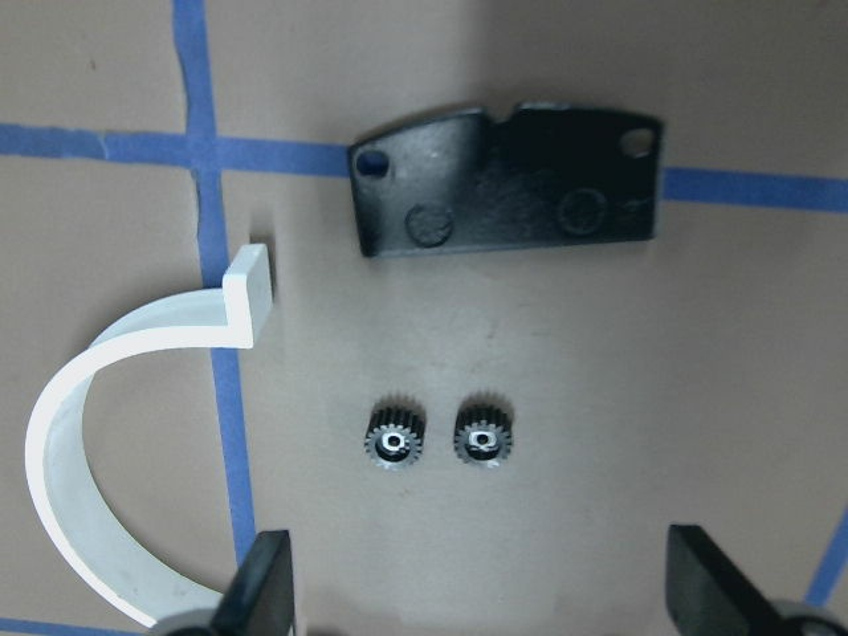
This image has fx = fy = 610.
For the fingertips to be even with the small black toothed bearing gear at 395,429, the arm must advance 5.9 cm.
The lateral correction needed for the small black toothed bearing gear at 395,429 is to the left.
